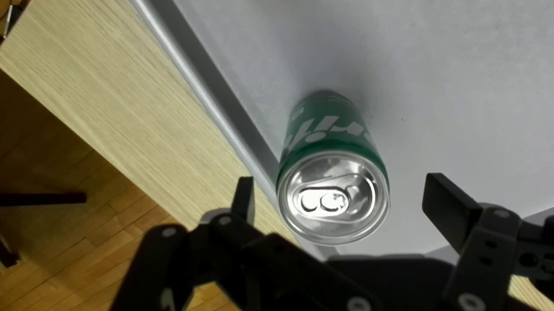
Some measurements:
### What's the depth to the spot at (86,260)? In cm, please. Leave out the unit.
132.7

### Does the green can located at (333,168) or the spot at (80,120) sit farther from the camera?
spot at (80,120)

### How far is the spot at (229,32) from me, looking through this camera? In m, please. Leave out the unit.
0.223

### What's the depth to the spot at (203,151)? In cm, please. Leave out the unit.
26.5

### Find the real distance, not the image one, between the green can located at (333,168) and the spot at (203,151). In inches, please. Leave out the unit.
5.9

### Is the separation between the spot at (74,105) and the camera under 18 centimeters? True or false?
false

